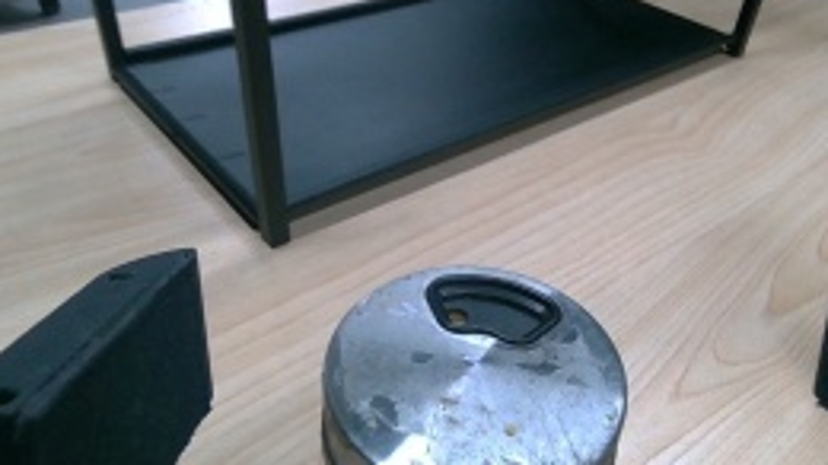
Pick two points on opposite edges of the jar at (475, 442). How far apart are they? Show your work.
Physical size: about 5.5 cm
Edge pixels: (323, 442), (616, 442)
Apparent size = 616 - 323 = 293 px
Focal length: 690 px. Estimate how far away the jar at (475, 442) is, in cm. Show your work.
Depth = focal length * physical size / apparent size = 690 * 5.5 / 293 = 13.0 cm
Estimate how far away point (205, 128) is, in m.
0.394
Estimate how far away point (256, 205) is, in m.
0.338
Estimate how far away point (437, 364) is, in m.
0.137
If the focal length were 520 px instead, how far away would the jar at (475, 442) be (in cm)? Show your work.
Depth = focal length * physical size / apparent size = 520 * 5.5 / 293 = 9.8 cm
